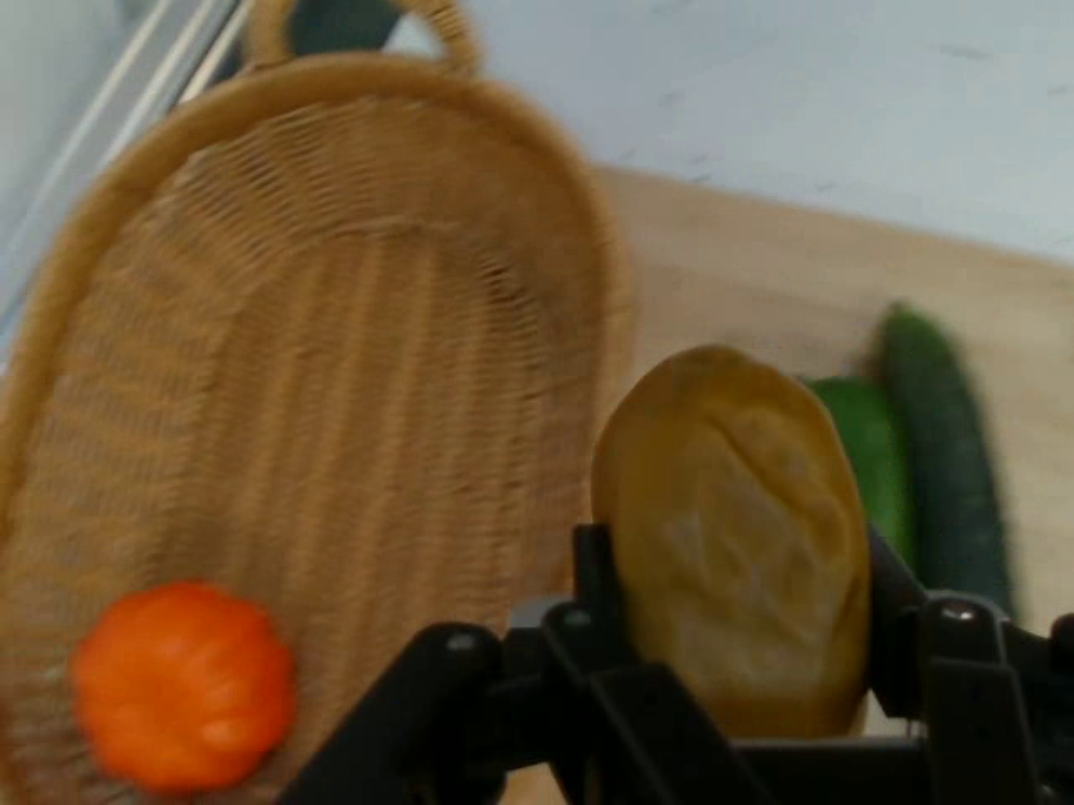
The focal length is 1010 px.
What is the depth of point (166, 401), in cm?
48.8
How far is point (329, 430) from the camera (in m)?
0.478
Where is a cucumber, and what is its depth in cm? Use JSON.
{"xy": [957, 498], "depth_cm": 37.1}
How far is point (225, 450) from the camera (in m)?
0.485
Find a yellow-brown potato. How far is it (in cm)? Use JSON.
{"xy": [725, 493], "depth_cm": 15.4}
